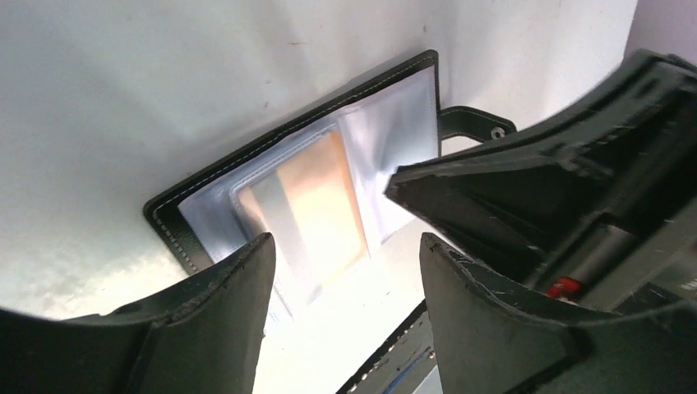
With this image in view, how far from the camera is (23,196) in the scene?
103mm

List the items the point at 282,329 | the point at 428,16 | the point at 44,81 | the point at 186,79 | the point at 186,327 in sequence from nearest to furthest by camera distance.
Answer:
the point at 186,327
the point at 44,81
the point at 186,79
the point at 428,16
the point at 282,329

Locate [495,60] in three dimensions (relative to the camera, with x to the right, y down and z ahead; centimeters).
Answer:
(9.6, -9.2, 23.4)

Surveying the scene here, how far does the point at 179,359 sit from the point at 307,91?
115mm

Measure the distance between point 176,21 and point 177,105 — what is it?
0.026 m

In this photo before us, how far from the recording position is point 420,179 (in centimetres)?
17.3

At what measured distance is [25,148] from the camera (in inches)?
3.91

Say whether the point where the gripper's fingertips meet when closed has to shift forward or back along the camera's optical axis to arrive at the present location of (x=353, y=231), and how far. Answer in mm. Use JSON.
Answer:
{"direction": "forward", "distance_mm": 53}

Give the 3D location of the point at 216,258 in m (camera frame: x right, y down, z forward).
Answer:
(-0.056, 0.025, 0.148)

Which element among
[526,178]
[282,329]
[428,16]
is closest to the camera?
[526,178]

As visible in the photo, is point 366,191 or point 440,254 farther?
point 366,191

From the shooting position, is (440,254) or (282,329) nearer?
(440,254)

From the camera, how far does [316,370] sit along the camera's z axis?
253mm

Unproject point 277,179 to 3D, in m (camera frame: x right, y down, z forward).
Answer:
(-0.032, -0.008, 0.154)

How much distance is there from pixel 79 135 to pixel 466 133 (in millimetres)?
188

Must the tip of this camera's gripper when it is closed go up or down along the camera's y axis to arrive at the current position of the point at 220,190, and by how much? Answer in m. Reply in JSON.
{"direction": "up", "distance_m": 0.021}

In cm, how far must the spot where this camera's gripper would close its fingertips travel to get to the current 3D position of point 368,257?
8.5

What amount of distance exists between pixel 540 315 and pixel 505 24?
21.7cm

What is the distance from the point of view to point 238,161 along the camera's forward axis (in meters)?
0.141

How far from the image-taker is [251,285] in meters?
0.112

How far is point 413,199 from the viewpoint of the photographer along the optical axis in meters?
0.180

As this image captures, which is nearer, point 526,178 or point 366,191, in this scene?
point 526,178

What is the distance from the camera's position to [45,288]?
11.7cm

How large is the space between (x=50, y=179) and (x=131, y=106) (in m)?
0.032

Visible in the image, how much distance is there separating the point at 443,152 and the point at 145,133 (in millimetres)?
181

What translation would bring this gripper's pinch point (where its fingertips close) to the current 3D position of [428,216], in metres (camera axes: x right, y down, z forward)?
(0.041, -0.009, 0.030)

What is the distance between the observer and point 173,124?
0.122 meters
